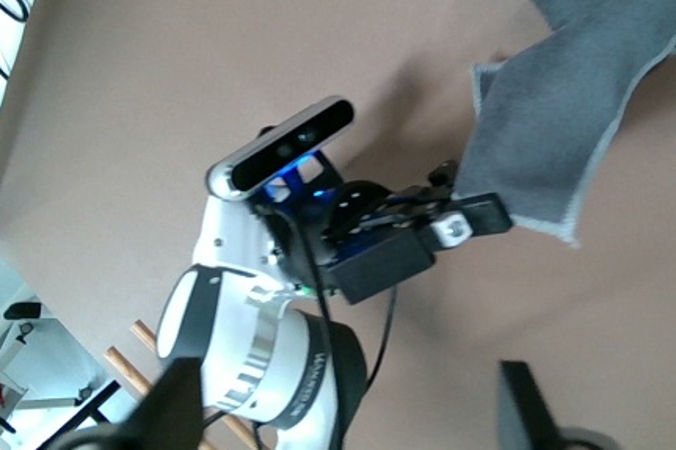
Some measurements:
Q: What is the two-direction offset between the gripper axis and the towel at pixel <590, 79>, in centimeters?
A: right: 12.1cm and up: 8.4cm
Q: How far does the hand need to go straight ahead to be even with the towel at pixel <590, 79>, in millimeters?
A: 185mm
